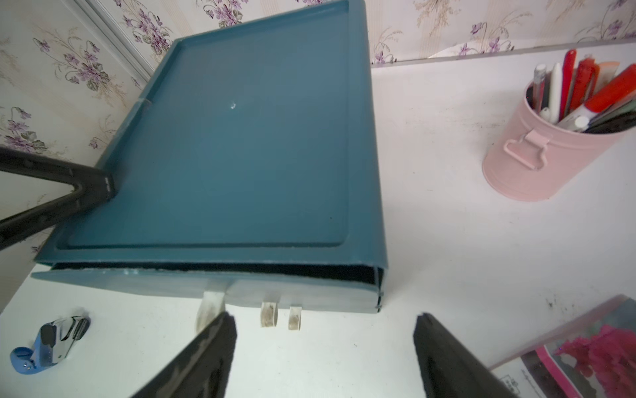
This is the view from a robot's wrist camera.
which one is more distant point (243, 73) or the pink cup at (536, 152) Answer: Probably the pink cup at (536, 152).
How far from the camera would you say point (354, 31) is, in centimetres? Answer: Its depth is about 16.4 centimetres.
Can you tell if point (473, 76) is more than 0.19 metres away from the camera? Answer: yes
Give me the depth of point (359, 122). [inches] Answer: Depth: 4.7 inches.
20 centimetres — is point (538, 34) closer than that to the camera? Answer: no
